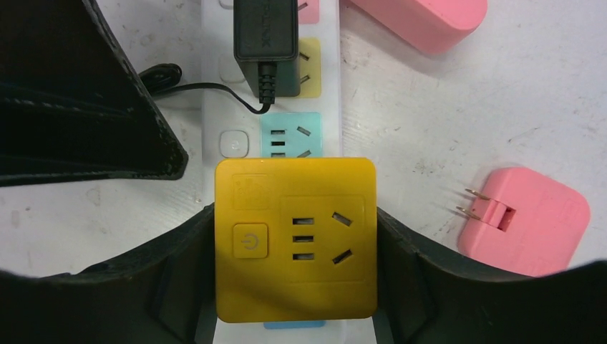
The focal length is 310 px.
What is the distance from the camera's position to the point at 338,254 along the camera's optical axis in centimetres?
11.0

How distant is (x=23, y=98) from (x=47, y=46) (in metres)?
0.02

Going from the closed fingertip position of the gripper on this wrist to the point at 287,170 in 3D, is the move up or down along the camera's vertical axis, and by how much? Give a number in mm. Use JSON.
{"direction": "up", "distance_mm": 19}

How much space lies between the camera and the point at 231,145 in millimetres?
173

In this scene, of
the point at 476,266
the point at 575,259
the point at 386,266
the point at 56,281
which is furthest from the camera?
the point at 575,259

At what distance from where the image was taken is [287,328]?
0.576ft

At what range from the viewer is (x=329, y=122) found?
172 mm

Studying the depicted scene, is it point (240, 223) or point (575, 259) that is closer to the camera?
point (240, 223)

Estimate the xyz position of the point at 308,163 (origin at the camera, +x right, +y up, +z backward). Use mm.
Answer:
(3, 3, -112)

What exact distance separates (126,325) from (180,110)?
0.558ft

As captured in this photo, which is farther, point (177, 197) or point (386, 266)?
point (177, 197)

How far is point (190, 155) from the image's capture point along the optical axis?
20.7 cm

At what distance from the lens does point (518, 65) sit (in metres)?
0.20

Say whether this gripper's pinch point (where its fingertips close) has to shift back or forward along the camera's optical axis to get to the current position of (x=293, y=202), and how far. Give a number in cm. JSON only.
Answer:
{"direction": "back", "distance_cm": 3.8}

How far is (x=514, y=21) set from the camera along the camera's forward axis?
7.76 inches

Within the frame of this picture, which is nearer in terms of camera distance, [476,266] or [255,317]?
[476,266]

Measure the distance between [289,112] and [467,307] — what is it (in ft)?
0.44

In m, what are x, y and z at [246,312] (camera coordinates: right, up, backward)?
(-0.019, -0.049, -0.108)

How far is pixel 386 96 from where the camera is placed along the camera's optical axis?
0.20 meters

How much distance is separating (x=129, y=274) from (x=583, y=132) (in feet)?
0.83

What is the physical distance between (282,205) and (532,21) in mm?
207

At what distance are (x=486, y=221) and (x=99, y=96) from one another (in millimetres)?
200

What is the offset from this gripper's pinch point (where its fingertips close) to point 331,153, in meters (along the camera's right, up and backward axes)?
(0.019, 0.028, -0.022)

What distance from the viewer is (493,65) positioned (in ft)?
0.65

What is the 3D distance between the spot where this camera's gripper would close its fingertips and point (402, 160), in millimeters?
88

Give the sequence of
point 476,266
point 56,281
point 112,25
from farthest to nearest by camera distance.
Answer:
point 112,25 > point 476,266 > point 56,281

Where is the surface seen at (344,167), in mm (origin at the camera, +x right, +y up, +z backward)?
(16, 2, -112)
